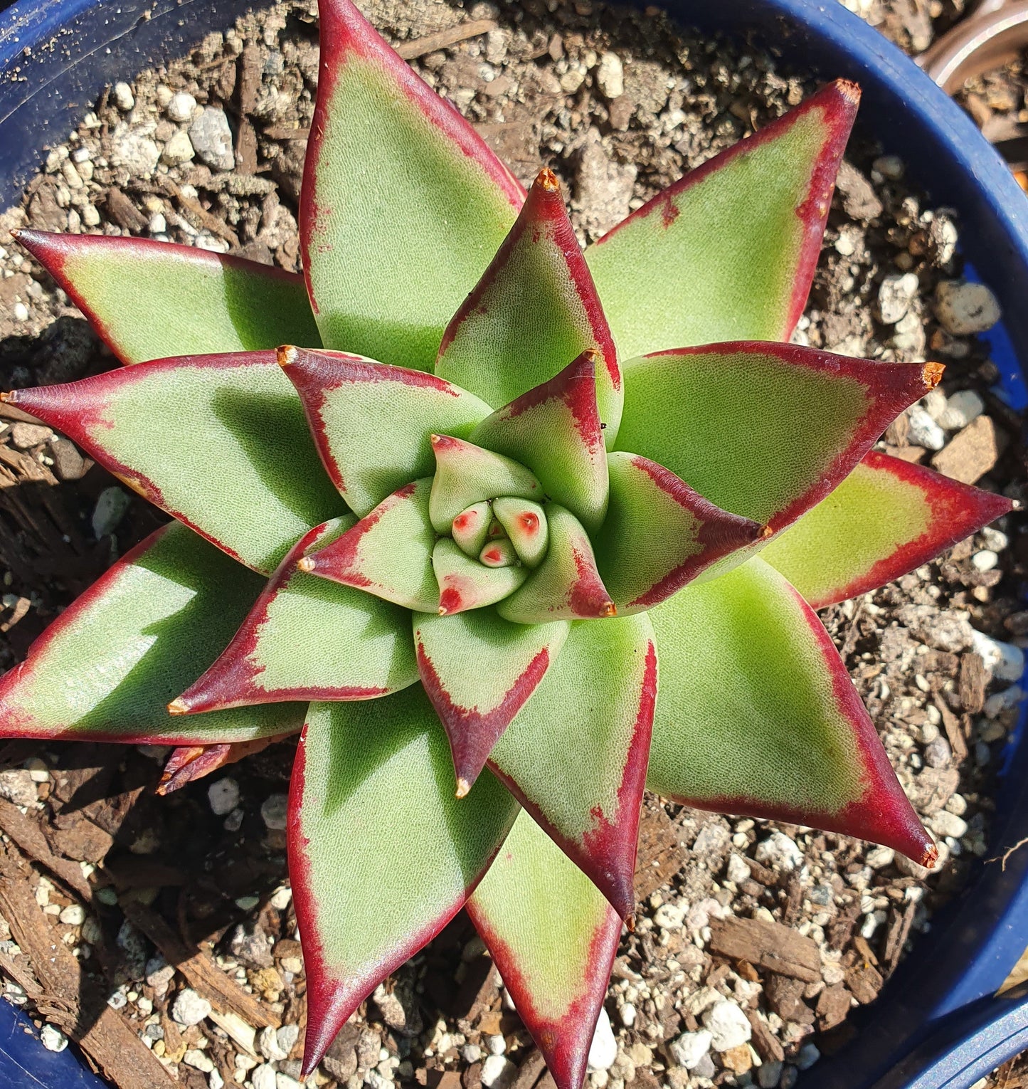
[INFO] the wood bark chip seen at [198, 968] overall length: 0.026m
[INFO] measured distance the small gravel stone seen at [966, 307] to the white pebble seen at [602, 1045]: 0.113m
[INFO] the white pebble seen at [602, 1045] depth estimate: 0.184m
